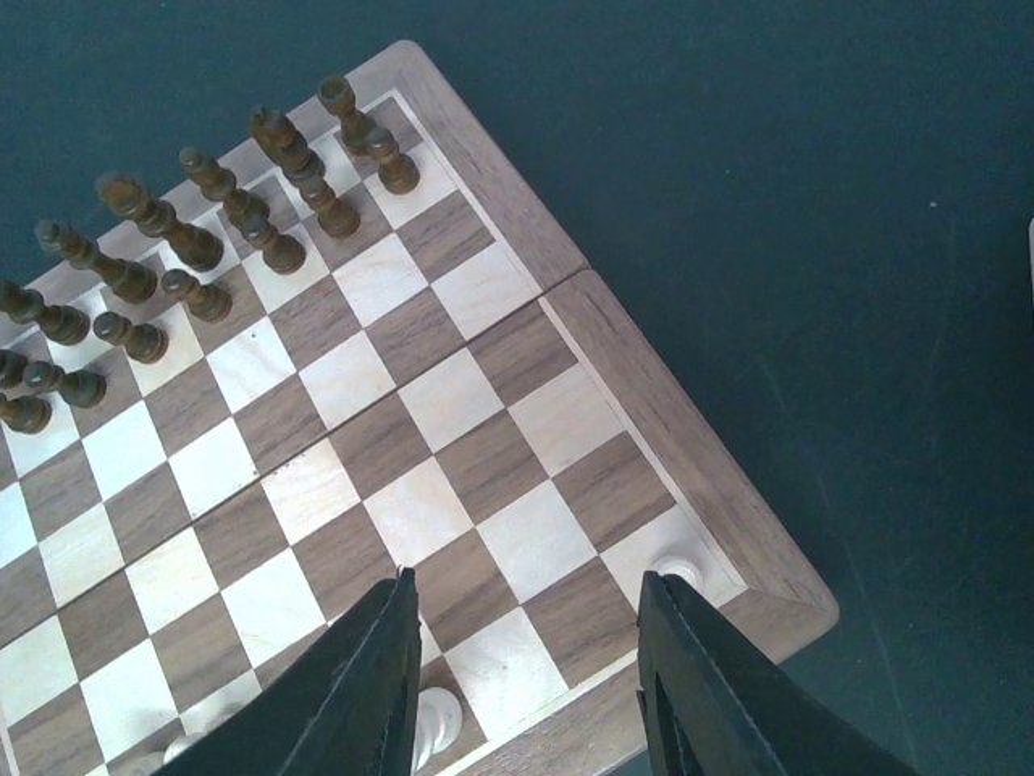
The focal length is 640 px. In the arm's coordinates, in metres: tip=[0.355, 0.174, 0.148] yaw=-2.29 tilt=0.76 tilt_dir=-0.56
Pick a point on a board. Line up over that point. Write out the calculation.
Board: at (440, 400)
Going straight down, the gripper lands at: (580, 595)
Error right in the picture ≈ -0.049 m
Error up in the picture ≈ 0.068 m
Picture right, in the arm's axes = (cos(yaw), sin(yaw)) = (cos(-2.29), sin(-2.29)) = (-0.659, -0.752)
Picture up, in the arm's axes = (-sin(yaw), cos(yaw)) = (0.752, -0.659)
Move = error right × picture right + error up × picture up = -0.049 × (-0.659, -0.752) + 0.068 × (0.752, -0.659) = (0.083, -0.008) m
Target = tip + move = (0.355, 0.174) + (0.083, -0.008) = (0.438, 0.166) m
Length of the move = √(0.083² + (-0.008)²) = 0.083 m
Lined up already (within 0.02 m)? 0.083 ≥ 0.02, so no
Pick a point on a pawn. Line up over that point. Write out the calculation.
Pawn: at (146, 340)
Going straight down, the gripper lands at: (580, 595)
Error right in the picture ≈ -0.169 m
Error up in the picture ≈ 0.096 m
Picture right, in the arm's axes = (cos(yaw), sin(yaw)) = (cos(-2.29), sin(-2.29)) = (-0.659, -0.752)
Picture up, in the arm's axes = (-sin(yaw), cos(yaw)) = (0.752, -0.659)
Move = error right × picture right + error up × picture up = -0.169 × (-0.659, -0.752) + 0.096 × (0.752, -0.659) = (0.184, 0.064) m
Target = tip + move = (0.355, 0.174) + (0.184, 0.064) = (0.539, 0.238) m
Length of the move = √(0.184² + 0.064²) = 0.195 m
Lined up already (within 0.02 m)? 0.195 ≥ 0.02, so no
